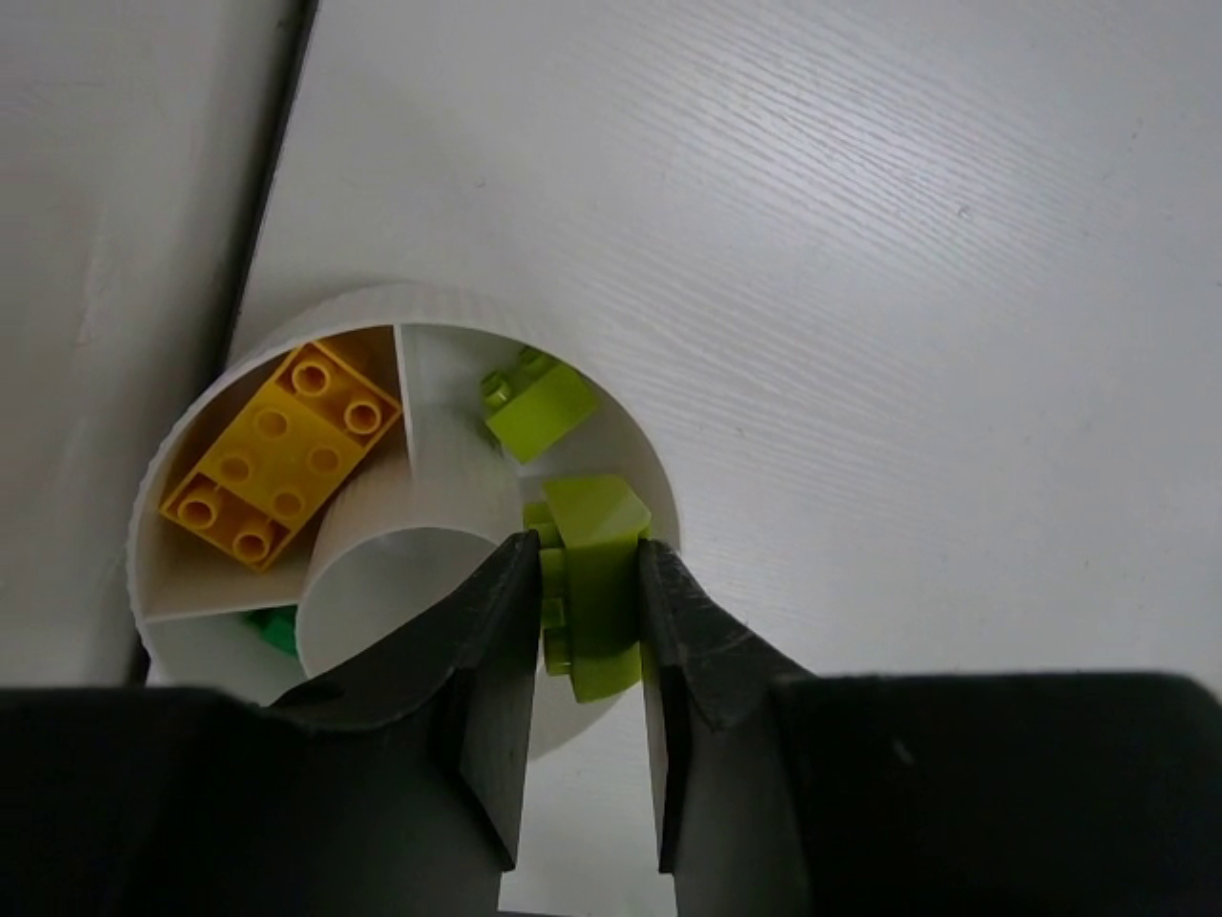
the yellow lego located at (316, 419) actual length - 6.1 cm
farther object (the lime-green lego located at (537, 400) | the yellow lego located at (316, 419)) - The lime-green lego
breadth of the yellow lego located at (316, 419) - 3.0 cm
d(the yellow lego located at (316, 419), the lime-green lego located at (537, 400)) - 6.4 cm
